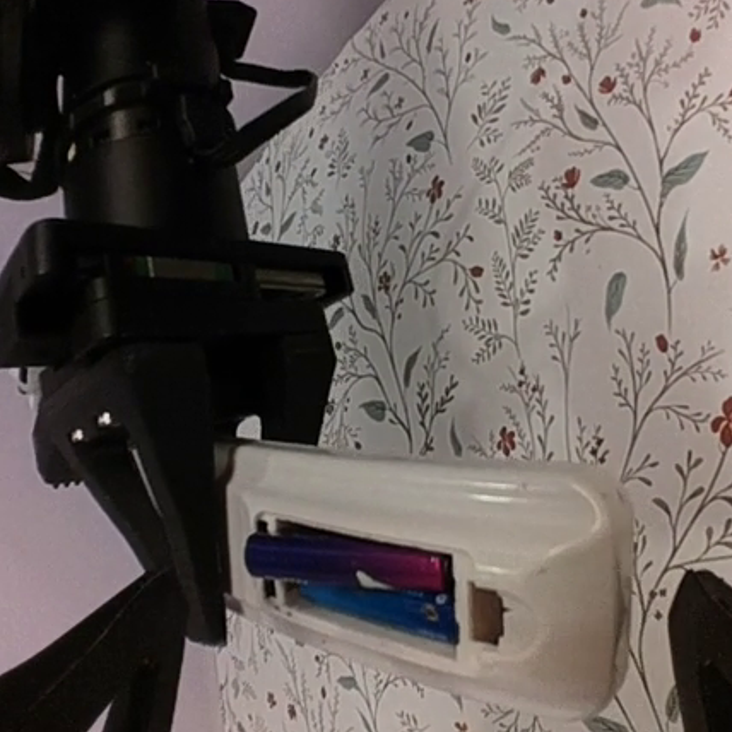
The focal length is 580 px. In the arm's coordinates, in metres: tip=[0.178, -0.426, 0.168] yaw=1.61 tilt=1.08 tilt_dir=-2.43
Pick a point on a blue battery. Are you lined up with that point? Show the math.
Blue battery: at (421, 614)
Going straight down, the gripper lands at: (448, 614)
Offset right in the image ~ -0.007 m
Offset up in the image ~ -0.001 m
Image right, in the arm's axes = (cos(yaw), sin(yaw)) = (cos(1.61), sin(1.61)) = (-0.039, 0.999)
Image up, in the arm's axes = (-sin(yaw), cos(yaw)) = (-0.999, -0.039)
Move = offset right * image right + offset up * image up = -0.007 * (-0.039, 0.999) + (-0.001) * (-0.999, -0.039) = (0.001, -0.007) m
Goal = tip + move = (0.178, -0.426) + (0.001, -0.007) = (0.179, -0.433) m
Distance to move = sqrt(0.001**2 + (-0.007)**2) = 0.007 m
Lined up (within 0.02 m)? 0.007 < 0.02, so yes
